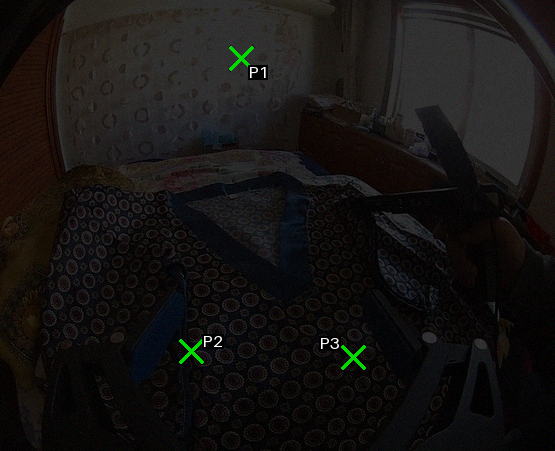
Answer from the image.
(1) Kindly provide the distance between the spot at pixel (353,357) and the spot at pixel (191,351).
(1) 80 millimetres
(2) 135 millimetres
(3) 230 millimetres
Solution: (2) 135 millimetres
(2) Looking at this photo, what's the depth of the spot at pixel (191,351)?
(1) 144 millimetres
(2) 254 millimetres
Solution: (1) 144 millimetres
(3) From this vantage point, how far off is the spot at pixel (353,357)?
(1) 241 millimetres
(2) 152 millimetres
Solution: (2) 152 millimetres
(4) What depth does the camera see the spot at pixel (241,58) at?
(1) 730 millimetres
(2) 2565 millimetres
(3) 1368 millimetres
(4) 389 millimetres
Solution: (3) 1368 millimetres
